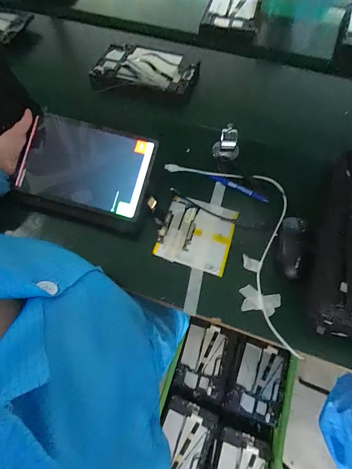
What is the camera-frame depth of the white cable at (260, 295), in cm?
43.5
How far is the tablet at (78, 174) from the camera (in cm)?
43.5
